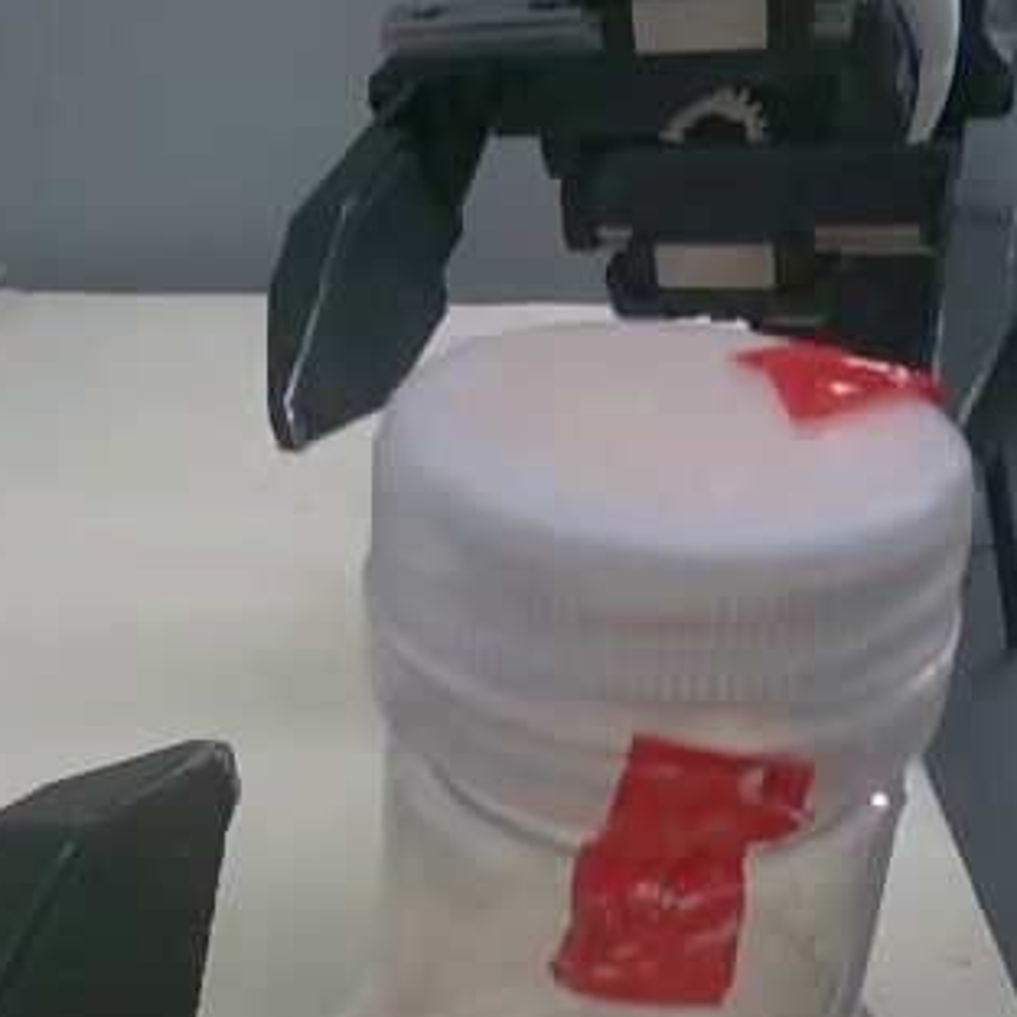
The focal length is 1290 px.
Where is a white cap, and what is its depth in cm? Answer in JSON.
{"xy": [624, 552], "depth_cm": 6.8}
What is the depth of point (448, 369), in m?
0.08
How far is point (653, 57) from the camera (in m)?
0.19
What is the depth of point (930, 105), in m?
0.19
